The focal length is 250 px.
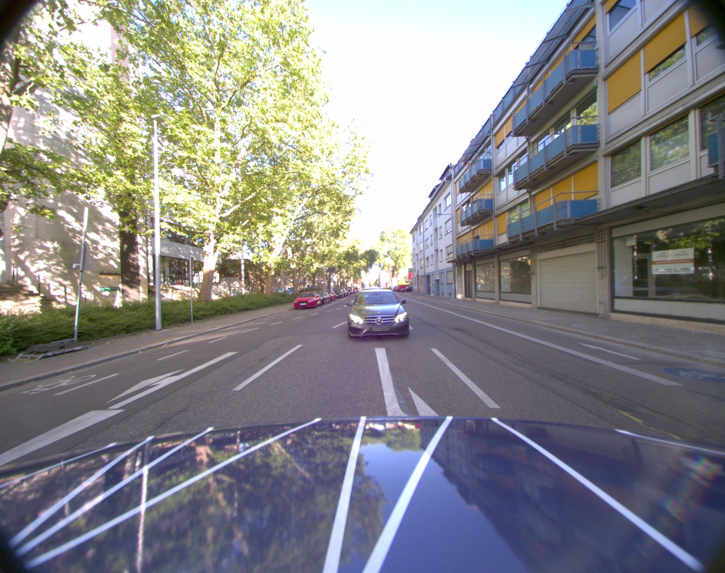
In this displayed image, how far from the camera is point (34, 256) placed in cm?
1318

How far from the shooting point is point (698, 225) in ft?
22.0

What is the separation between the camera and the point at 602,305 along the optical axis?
955 centimetres

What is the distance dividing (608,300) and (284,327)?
1278 cm

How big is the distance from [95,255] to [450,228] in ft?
94.3

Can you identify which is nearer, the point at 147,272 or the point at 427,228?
the point at 147,272

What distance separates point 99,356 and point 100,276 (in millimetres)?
12755

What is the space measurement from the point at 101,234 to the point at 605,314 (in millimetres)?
26489

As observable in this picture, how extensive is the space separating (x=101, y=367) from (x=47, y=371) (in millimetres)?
912

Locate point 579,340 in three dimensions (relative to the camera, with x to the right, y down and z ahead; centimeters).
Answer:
(642, 153, 759)

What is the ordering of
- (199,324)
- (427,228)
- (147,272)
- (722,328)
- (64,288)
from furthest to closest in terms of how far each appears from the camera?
(427,228) > (147,272) > (64,288) > (199,324) > (722,328)

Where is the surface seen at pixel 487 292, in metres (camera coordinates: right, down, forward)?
(9.24, 0.25, 19.10)

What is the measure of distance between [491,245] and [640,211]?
33.5 feet

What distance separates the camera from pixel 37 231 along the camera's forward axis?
13.3 metres

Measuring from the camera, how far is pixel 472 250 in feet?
59.1

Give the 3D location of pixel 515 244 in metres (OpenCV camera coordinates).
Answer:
(7.94, -2.32, 13.29)

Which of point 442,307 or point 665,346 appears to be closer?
point 665,346

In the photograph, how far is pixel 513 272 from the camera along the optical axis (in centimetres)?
2114

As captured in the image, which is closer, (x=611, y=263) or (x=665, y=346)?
(x=665, y=346)

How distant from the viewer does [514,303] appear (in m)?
15.6

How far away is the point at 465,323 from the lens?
1110 centimetres

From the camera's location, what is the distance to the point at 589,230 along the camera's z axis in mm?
9986

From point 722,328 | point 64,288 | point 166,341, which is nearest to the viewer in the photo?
point 722,328
